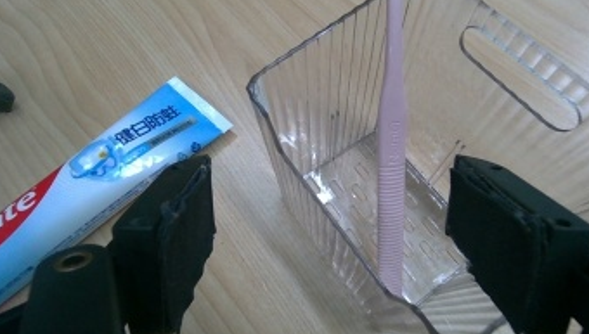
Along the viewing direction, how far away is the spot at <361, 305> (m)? roughly 0.196 m
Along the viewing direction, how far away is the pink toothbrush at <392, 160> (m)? roughly 0.162 m
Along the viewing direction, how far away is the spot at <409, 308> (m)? roughly 0.107 m
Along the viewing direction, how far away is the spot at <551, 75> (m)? roughly 0.128 m
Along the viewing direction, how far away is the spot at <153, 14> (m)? roughly 0.300 m
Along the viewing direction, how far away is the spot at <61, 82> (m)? roughly 0.275 m
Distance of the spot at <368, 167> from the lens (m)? roughly 0.236 m
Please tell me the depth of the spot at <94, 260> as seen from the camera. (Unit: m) roughly 0.068 m
